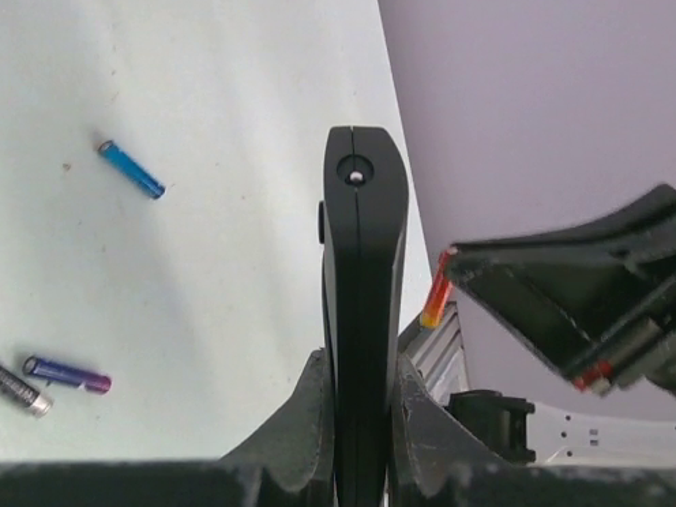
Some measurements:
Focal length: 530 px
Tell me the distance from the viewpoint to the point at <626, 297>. About 23.8 cm
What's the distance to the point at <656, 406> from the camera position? About 75.0 cm
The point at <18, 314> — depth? About 25.8 cm
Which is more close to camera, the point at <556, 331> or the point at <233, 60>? The point at <556, 331>
